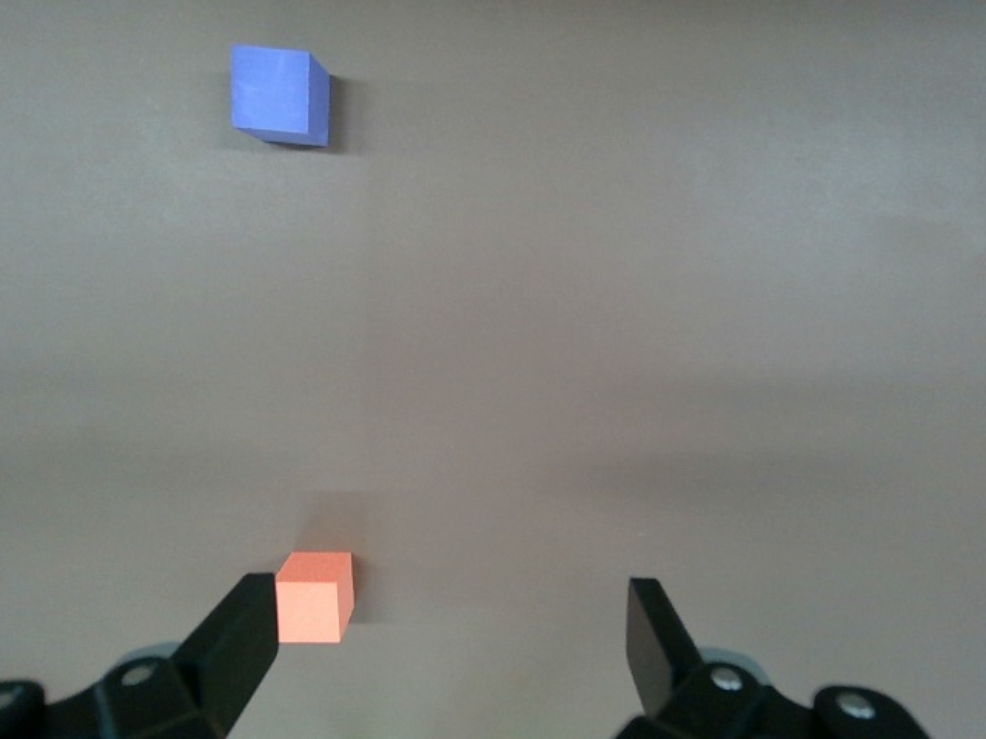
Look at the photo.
As a diptych made by cutting this image in two, which panel shows the orange block at (313, 584), left or right?
left
In a top-to-bottom list of what's in the photo, would the orange block at (313, 584) be placed ahead of the blue block at (279, 83)?
no
Which of the gripper's sides, right or left, faces the orange block at (313, 584) from the wrist camera's view?
left
